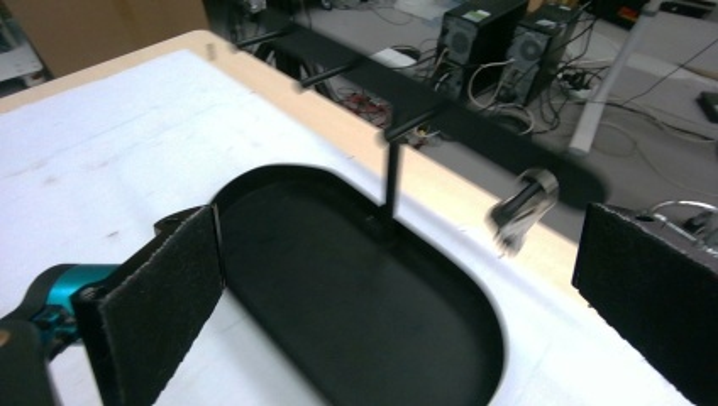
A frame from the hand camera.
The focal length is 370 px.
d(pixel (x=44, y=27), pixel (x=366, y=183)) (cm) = 162
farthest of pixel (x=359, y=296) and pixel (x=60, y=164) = pixel (x=60, y=164)
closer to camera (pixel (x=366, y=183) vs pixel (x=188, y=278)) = pixel (x=188, y=278)
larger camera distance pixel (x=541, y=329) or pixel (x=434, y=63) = pixel (x=434, y=63)
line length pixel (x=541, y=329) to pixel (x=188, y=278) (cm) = 31
